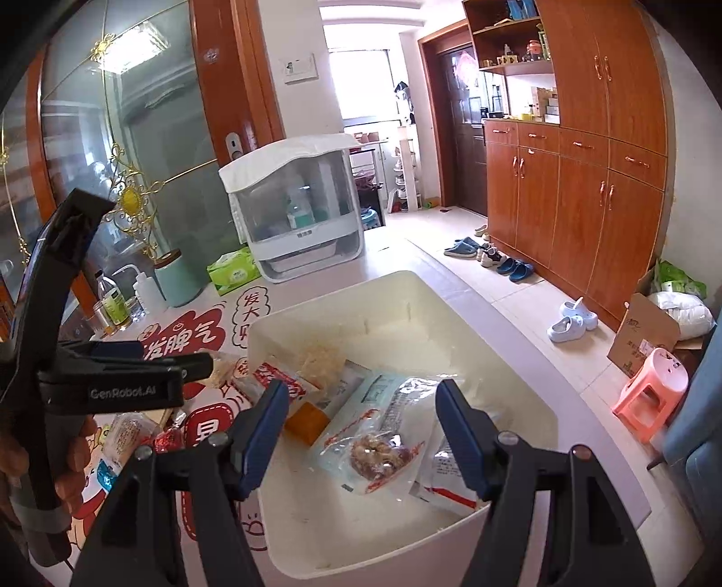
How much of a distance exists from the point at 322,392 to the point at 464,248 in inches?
76.00

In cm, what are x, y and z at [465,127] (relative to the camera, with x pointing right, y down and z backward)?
(105.0, -186.4, -220.5)

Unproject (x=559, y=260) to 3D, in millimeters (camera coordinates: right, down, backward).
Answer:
(1213, -308, -1358)

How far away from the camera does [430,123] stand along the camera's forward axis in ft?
7.83

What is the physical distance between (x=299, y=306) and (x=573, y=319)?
1399mm

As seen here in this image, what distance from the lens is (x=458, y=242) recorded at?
201.1cm

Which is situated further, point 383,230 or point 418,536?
point 383,230

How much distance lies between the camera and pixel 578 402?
0.785 feet

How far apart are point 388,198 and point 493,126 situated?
1672 millimetres

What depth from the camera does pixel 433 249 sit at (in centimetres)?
211.4

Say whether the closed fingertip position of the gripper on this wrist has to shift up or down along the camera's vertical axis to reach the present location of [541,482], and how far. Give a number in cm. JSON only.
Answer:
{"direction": "down", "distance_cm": 1.7}

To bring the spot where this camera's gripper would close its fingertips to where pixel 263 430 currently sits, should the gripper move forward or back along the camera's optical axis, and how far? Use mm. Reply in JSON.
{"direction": "back", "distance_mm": 44}

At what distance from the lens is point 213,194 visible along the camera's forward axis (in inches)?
23.74

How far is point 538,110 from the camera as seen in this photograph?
1043 mm

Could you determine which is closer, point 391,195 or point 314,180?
point 314,180

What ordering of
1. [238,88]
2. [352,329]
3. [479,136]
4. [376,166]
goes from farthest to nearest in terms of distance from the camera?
[376,166] > [479,136] > [238,88] > [352,329]

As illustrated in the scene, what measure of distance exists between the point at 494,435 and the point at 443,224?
268.6 cm

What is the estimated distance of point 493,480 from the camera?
0.202ft

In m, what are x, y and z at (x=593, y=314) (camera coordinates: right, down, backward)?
(1.267, 0.016, -1.121)

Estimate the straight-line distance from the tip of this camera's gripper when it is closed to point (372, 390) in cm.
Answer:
15.8

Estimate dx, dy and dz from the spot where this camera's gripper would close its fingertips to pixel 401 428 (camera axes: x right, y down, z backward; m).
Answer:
(0.032, 0.061, -0.086)

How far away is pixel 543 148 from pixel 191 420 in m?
1.87

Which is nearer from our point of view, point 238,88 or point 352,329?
point 352,329

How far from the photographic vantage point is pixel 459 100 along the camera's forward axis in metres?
2.06

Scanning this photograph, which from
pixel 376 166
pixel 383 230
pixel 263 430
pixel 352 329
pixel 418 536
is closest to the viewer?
pixel 263 430

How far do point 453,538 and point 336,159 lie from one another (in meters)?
0.59

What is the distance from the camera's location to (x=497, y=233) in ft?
6.09
